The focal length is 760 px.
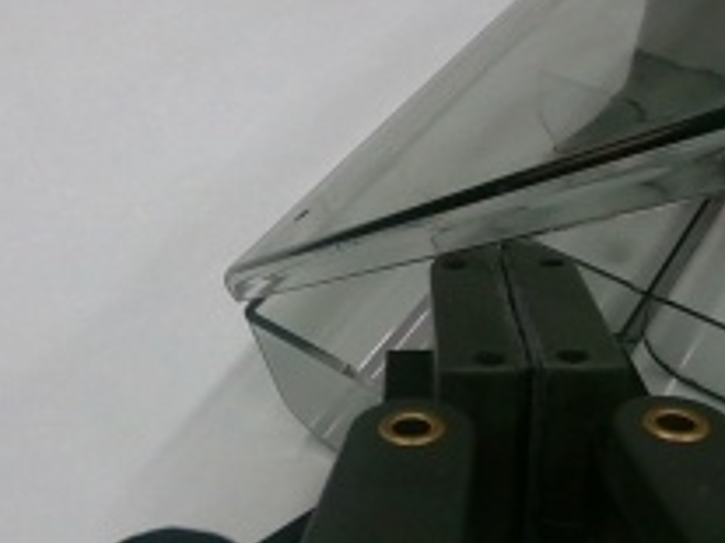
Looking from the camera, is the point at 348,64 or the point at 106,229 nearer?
the point at 106,229

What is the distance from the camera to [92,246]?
0.761 ft

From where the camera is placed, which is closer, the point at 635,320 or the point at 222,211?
the point at 635,320

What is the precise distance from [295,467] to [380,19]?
0.615 feet

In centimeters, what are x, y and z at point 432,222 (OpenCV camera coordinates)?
(1.1, -0.7, 11.5)

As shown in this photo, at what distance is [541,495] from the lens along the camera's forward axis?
79mm

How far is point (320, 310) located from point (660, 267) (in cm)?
9.3

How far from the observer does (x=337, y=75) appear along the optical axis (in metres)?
0.276

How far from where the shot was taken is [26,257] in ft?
0.761

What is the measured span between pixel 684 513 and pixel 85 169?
234 mm

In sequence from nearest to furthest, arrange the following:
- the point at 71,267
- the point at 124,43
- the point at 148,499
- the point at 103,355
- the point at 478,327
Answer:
the point at 478,327 < the point at 148,499 < the point at 103,355 < the point at 71,267 < the point at 124,43

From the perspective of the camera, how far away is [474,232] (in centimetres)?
11.0

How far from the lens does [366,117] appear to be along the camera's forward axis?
0.851 feet

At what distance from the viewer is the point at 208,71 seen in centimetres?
28.6

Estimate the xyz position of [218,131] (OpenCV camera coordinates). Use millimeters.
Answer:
(-47, -46, 262)

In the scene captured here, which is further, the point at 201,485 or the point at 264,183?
the point at 264,183

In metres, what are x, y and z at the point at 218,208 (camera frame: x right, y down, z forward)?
(-0.043, -0.019, 0.238)

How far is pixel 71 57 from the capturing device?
299mm

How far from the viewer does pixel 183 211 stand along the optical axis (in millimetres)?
238

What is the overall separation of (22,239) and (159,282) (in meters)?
0.049

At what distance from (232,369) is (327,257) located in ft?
0.208

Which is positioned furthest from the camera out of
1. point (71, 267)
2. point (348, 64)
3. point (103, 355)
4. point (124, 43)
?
point (124, 43)

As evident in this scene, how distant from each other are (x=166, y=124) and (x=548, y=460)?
0.218 meters
